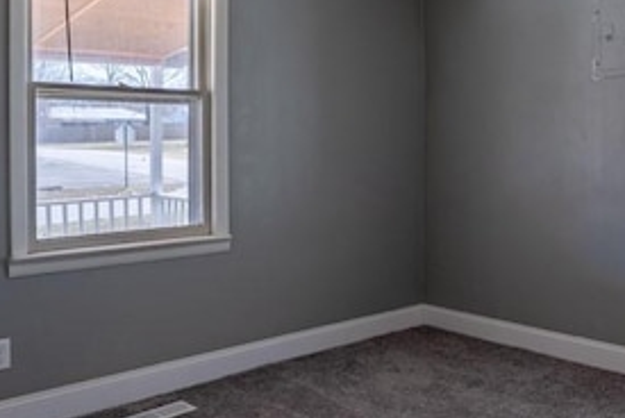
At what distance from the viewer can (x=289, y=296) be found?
4.18 meters

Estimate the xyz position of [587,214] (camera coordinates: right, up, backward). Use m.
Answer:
(1.50, -0.04, -3.73)

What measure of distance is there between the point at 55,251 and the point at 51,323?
0.31 meters

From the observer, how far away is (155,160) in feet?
12.5

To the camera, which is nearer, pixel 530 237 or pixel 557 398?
pixel 557 398

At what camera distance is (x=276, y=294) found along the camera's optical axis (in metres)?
4.13

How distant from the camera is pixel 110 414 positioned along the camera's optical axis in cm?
350

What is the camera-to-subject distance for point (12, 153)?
330 centimetres

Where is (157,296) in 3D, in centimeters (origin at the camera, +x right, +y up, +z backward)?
(-71, -41, -373)

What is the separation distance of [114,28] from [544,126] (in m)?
2.28

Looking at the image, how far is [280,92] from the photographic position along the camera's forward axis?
13.4 ft

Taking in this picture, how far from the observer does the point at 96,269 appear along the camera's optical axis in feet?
11.6

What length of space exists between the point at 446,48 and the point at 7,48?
96.4 inches

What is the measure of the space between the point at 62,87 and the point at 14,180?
46cm

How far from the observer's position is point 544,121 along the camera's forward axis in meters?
3.94

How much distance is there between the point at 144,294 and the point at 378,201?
5.03ft

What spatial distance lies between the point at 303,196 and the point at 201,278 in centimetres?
75

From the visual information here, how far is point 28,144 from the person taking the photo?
3355 mm

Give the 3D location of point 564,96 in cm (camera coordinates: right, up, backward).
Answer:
(141, 63, -381)

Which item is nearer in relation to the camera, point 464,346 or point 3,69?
point 3,69

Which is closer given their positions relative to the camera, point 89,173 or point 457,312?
point 89,173
